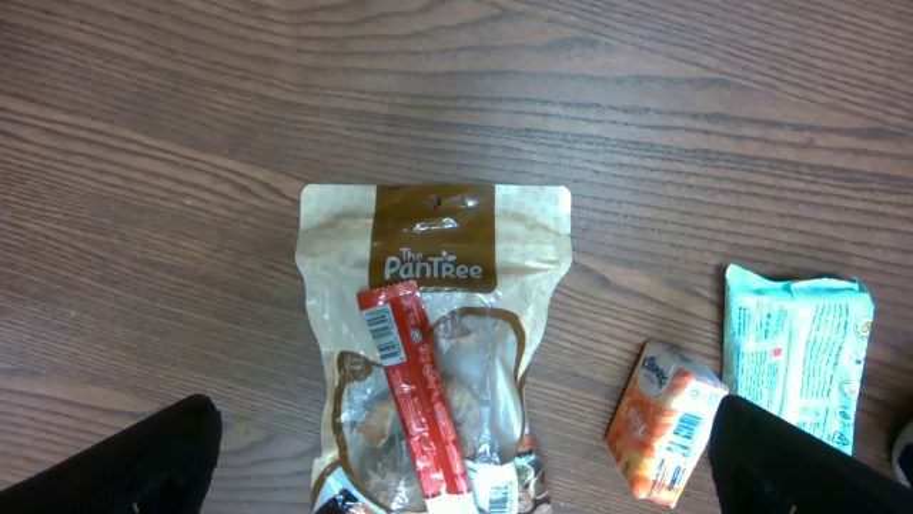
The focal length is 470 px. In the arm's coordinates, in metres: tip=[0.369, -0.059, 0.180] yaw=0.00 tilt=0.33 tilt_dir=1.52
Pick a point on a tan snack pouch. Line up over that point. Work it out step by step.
Tan snack pouch: pixel (474, 240)
Going straight down, the gripper lands at: (450, 281)
Error right in the image ≈ 0.013 m
Error up in the image ≈ 0.021 m
Image right, in the arm's axes = (cos(yaw), sin(yaw)) = (cos(0.00), sin(0.00)) = (1.000, 0.000)
Image up, in the arm's axes = (-sin(yaw), cos(yaw)) = (0.000, 1.000)
Move = error right * image right + error up * image up = 0.013 * (1.000, 0.000) + 0.021 * (0.000, 1.000) = (0.013, 0.021) m
Goal = tip + move = (0.369, -0.059) + (0.013, 0.021) = (0.382, -0.038) m
Distance to move = sqrt(0.013^2 + 0.021^2) = 0.025 m
Lined up already (within 0.02 m)? 0.025 >= 0.02, so no
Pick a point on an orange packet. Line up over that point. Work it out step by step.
Orange packet: pixel (658, 436)
Going straight down, the gripper lands at: (450, 281)
Error right in the image ≈ 0.111 m
Error up in the image ≈ -0.078 m
Image right, in the arm's axes = (cos(yaw), sin(yaw)) = (cos(0.00), sin(0.00)) = (1.000, 0.000)
Image up, in the arm's axes = (-sin(yaw), cos(yaw)) = (0.000, 1.000)
Move = error right * image right + error up * image up = 0.111 * (1.000, 0.000) + (-0.078) * (0.000, 1.000) = (0.111, -0.078) m
Goal = tip + move = (0.369, -0.059) + (0.111, -0.078) = (0.480, -0.137) m
Distance to move = sqrt(0.111^2 + (-0.078)^2) = 0.136 m
Lined up already (within 0.02 m)? 0.136 >= 0.02, so no
